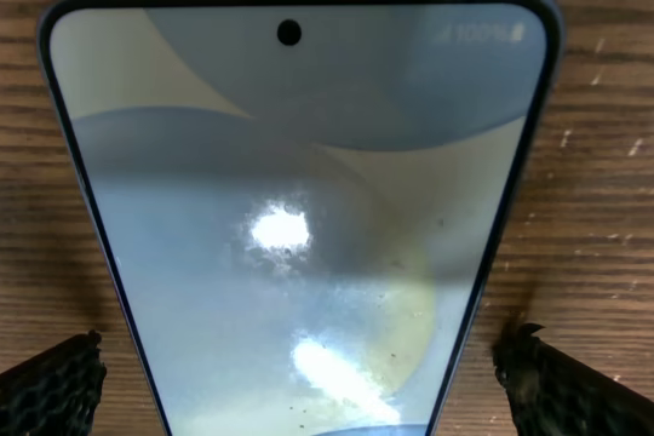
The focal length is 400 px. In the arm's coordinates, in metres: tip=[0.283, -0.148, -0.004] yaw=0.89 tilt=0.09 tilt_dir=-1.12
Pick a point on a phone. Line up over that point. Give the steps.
Phone: at (300, 133)
Spot straight below the gripper: (286, 342)
Error right in the picture ~ 0.003 m
Error up in the picture ~ 0.055 m
Picture right, in the arm's axes = (cos(yaw), sin(yaw)) = (cos(0.89), sin(0.89)) = (0.629, 0.777)
Picture up, in the arm's axes = (-sin(yaw), cos(yaw)) = (-0.777, 0.629)
Move = error right * picture right + error up * picture up = 0.003 * (0.629, 0.777) + 0.055 * (-0.777, 0.629) = (-0.041, 0.037) m
New position = tip + move = (0.283, -0.148) + (-0.041, 0.037) = (0.242, -0.111) m
Length of the move = sqrt((-0.041)**2 + 0.037**2) = 0.055 m
Lined up to begin with (within 0.02 m)? 0.055 >= 0.02, so no
